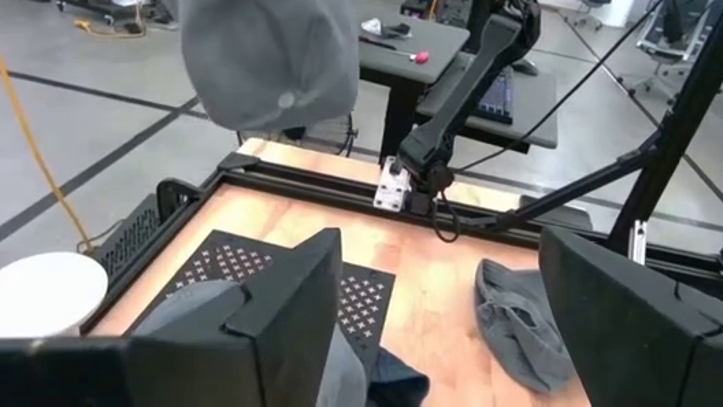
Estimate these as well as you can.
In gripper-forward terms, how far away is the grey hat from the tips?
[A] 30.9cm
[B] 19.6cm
[A] 30.9cm
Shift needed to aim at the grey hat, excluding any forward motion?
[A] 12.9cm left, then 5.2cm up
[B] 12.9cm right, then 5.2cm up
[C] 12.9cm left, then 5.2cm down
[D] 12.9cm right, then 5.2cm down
[A] 12.9cm left, then 5.2cm up
